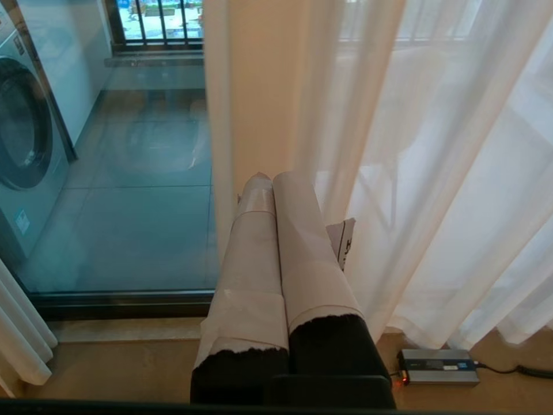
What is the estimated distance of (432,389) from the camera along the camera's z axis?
1262mm

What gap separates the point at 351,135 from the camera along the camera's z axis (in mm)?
658

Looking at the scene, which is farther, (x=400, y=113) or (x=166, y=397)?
(x=166, y=397)

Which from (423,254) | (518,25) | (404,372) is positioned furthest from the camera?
(404,372)

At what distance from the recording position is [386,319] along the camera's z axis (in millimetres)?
1133

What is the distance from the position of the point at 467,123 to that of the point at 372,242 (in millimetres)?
372

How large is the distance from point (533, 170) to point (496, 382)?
857mm

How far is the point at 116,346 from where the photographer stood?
1208 millimetres

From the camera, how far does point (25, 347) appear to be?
3.234 feet

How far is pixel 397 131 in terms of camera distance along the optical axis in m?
0.719

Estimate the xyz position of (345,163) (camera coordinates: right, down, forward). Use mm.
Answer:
(126, -80, 700)

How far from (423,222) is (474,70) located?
345mm

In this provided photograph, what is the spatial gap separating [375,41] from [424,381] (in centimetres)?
111.0

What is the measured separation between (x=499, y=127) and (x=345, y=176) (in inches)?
11.58

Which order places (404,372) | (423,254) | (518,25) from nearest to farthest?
1. (518,25)
2. (423,254)
3. (404,372)

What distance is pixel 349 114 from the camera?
0.630 m

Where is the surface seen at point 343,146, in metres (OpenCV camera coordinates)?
(0.116, -0.107, 0.674)

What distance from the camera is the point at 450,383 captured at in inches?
49.51

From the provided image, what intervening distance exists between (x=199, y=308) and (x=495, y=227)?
917 millimetres

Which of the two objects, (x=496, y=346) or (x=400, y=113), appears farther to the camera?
(x=496, y=346)

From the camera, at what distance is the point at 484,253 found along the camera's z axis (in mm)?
977

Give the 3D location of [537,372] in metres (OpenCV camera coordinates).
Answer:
(0.879, 0.560, 1.330)

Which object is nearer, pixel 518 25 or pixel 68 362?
pixel 518 25
